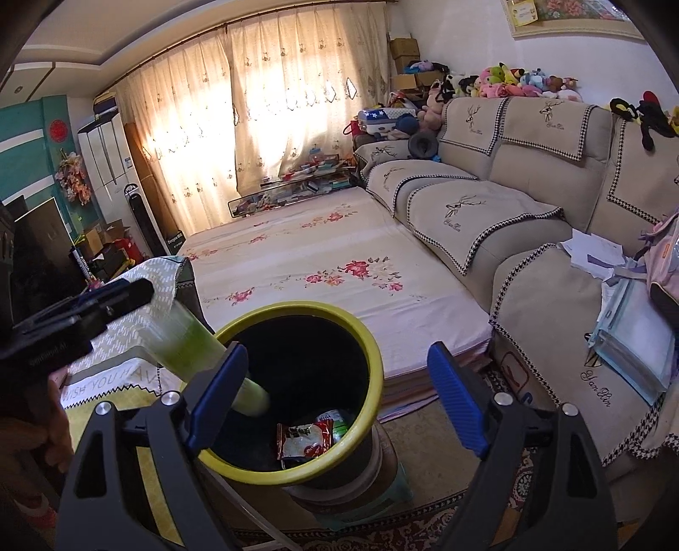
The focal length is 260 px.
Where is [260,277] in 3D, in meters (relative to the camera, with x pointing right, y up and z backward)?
(-0.409, 0.001, -1.359)

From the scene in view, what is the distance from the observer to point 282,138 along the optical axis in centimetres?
238.9

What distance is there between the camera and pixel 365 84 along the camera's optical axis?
216.0 cm

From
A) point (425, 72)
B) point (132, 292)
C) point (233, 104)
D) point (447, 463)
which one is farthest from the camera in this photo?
point (233, 104)

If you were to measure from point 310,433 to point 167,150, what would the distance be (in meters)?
2.956

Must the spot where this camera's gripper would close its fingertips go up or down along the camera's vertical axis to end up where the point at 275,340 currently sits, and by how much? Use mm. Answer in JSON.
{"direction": "down", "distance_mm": 51}

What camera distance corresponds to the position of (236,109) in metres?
2.106

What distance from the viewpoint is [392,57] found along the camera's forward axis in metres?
1.976

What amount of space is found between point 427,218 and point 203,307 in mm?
1178

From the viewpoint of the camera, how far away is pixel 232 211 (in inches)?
96.08

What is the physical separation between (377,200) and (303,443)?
6.152 feet

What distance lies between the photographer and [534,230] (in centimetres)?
70.5

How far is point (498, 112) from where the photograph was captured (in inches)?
42.47

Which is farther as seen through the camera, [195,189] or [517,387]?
[195,189]

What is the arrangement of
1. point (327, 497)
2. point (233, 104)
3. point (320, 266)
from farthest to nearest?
point (233, 104)
point (320, 266)
point (327, 497)

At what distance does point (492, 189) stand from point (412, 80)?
59.28 inches

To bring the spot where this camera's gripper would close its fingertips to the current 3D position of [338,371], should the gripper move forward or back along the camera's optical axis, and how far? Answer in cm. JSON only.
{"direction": "forward", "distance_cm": 22.0}

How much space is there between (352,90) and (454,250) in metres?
2.255

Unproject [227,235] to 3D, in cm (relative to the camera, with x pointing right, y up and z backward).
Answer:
(-94.5, 36.7, -209.6)

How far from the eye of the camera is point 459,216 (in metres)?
0.897

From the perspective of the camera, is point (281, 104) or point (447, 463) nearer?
point (447, 463)

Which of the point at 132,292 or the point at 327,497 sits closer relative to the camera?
the point at 132,292

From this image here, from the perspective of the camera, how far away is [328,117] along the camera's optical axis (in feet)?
7.652

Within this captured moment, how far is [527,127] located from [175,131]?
9.816ft

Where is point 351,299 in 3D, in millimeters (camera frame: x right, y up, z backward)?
(58, -87, -1059)

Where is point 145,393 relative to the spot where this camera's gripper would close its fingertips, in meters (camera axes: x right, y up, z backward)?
(-0.206, -0.088, -0.074)

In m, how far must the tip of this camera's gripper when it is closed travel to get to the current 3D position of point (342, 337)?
0.180
